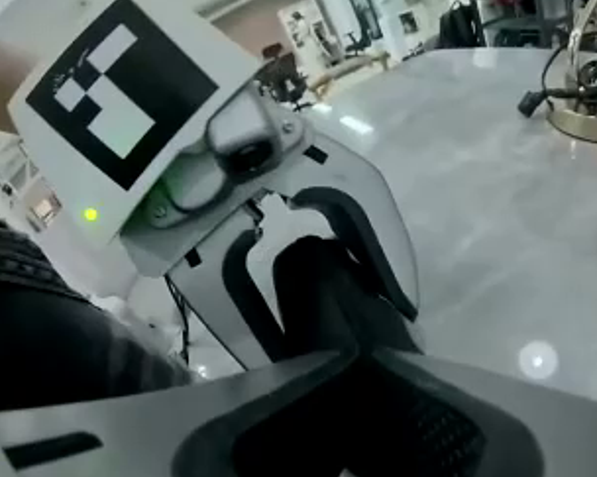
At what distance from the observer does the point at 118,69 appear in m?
0.09

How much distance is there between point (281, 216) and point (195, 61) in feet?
0.91

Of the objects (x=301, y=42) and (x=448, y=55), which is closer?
(x=448, y=55)

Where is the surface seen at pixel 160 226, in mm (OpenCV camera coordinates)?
(-60, -4, 127)

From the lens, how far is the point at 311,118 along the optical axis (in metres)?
0.63

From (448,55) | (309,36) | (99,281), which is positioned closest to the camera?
(448,55)

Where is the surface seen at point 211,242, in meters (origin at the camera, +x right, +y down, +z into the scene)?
(-0.040, 0.002, 0.138)

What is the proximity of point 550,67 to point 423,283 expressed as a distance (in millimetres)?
417

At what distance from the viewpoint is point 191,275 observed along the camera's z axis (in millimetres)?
139

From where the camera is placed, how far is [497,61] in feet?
1.29

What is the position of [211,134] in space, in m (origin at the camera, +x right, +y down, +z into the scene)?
(-0.032, -0.036, 0.104)

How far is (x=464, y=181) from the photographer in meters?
0.24

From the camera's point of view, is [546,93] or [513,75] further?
[513,75]

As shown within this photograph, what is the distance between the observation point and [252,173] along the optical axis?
12.9 cm

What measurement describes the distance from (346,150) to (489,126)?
25.0 cm

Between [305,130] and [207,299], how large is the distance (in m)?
0.09

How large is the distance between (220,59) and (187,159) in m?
0.04

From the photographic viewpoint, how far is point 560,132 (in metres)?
0.21

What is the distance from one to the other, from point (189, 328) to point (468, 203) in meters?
0.29

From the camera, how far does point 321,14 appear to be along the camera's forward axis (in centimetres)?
427.5

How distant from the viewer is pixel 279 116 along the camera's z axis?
0.12 metres

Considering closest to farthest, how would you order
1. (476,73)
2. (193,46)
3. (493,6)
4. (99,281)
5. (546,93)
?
(193,46), (546,93), (476,73), (99,281), (493,6)

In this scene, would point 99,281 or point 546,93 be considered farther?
point 99,281
